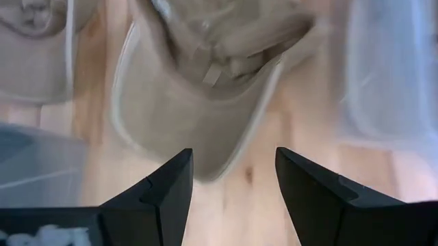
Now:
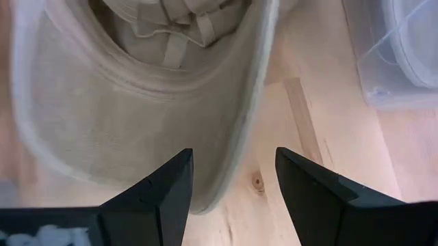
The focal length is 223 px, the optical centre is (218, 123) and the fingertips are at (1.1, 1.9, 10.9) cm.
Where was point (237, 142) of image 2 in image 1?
[242, 144]
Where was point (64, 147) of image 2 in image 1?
[131, 125]
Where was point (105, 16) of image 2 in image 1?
[171, 45]
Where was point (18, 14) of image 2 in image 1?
[126, 40]
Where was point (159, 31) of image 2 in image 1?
[204, 63]
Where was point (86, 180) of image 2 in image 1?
[139, 148]
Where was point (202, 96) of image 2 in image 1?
[225, 110]
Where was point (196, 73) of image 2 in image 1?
[224, 95]
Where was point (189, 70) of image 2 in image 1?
[219, 90]
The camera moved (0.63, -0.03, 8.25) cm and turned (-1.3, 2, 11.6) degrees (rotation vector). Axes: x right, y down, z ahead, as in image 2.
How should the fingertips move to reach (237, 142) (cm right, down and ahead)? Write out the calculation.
Same point in image 1: (242, 144)
Lens distortion: small
Without the rotation = (242, 144) rotated by (1.3, -2, -11.6) degrees = (237, 134)
Shift in y = 134 - 142 = -8 px, too small to triangulate
Estimated depth ≈ 11.2 cm
Right of the camera = (x - centre x) × depth / focal length = (237 - 218) × 11.2 / 223 = 1.0 cm
Down from the camera = (y - centre y) × depth / focal length = (142 - 123) × 11.2 / 223 = 1.0 cm
From the fingertips = (right, down, depth) - fingertips = (1.0, 1.0, 11.2) - (1.1, 1.9, 10.9) = (-0.1, -0.9, 0.3) cm
Between the fingers? maybe
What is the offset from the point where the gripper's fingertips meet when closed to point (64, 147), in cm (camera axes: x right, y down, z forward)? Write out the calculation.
Same point in image 1: (131, 125)
Lens distortion: small
Without the rotation = (131, 125) rotated by (1.3, -2, -11.6) degrees = (124, 138)
Shift in x = 124 - 64 = 60 px
Pixels from centre = 124 - 218 = -94 px
Depth = (focal length × move right - pixels from centre × move ahead) / shift = (223 × 0.63 - (-94) × 8.25) / 60 = (140.49 - (-775.5)) / 60 = 915.99 / 60 = 15.3 cm
Right of the camera = (x - centre x) × depth / focal length = (64 - 218) × 15.3 / 223 = -10.6 cm
Down from the camera = (y - centre y) × depth / focal length = (147 - 123) × 15.3 / 223 = 1.6 cm
From the fingertips = (right, down, depth) - fingertips = (-10.6, 1.6, 15.3) - (1.1, 1.9, 10.9) = (-11.7, -0.3, 4.4) cm
Between the fingers? no
